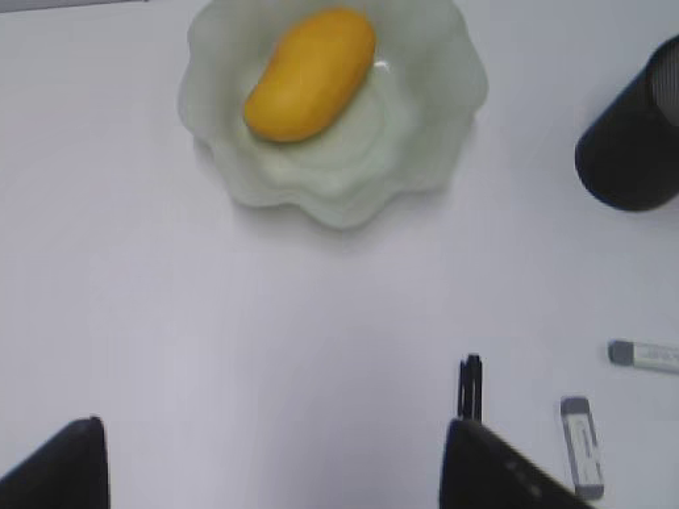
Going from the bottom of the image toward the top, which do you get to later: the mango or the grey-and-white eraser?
The mango
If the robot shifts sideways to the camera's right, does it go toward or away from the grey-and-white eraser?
Toward
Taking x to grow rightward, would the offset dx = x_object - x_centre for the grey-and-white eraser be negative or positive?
Positive
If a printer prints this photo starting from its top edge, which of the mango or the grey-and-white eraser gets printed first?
The mango
